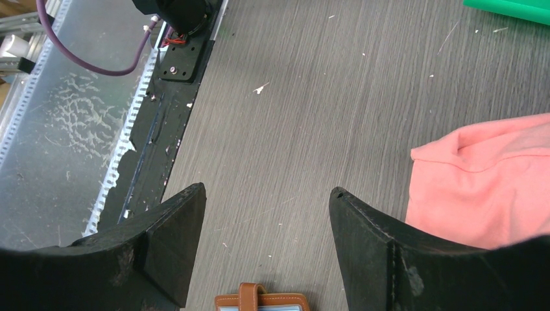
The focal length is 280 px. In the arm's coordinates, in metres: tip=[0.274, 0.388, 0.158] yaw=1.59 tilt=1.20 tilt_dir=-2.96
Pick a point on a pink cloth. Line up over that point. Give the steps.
Pink cloth: at (480, 189)
Going straight down, the gripper lands at: (323, 217)
Gap right in the picture ~ 0.126 m
Gap up in the picture ~ 0.013 m
Picture right, in the arm's axes = (cos(yaw), sin(yaw)) = (cos(1.59), sin(1.59)) = (-0.019, 1.000)
Picture up, in the arm's axes = (-sin(yaw), cos(yaw)) = (-1.000, -0.019)
Move = gap right * picture right + gap up * picture up = 0.126 * (-0.019, 1.000) + 0.013 * (-1.000, -0.019) = (-0.015, 0.126) m
New position = tip + move = (0.274, 0.388) + (-0.015, 0.126) = (0.259, 0.514) m
Distance to move = sqrt((-0.015)**2 + 0.126**2) = 0.127 m
Lined up before moving (within 0.02 m)? 0.127 >= 0.02, so no
